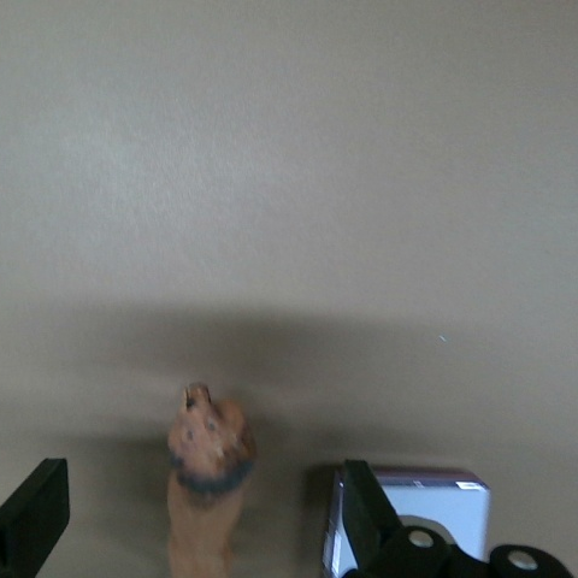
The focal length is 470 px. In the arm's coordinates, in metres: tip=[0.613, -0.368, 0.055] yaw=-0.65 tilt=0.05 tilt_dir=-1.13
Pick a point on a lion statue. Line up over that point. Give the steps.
Lion statue: at (206, 476)
Where the gripper would land: (206, 470)
Gap right in the image ~ 0.000 m
Gap up in the image ~ -0.002 m
Image right, in the arm's axes = (cos(yaw), sin(yaw)) = (cos(-0.65), sin(-0.65)) = (0.796, -0.605)
Image up, in the arm's axes = (-sin(yaw), cos(yaw)) = (0.605, 0.796)
Move = gap right * image right + gap up * image up = 0.000 * (0.796, -0.605) + (-0.002) * (0.605, 0.796) = (-0.001, -0.002) m
Goal = tip + move = (0.613, -0.368) + (-0.001, -0.002) = (0.612, -0.370) m
Length of the move = sqrt((-0.001)**2 + (-0.002)**2) = 0.002 m
Already lined up (within 0.02 m)? 0.002 < 0.02, so yes
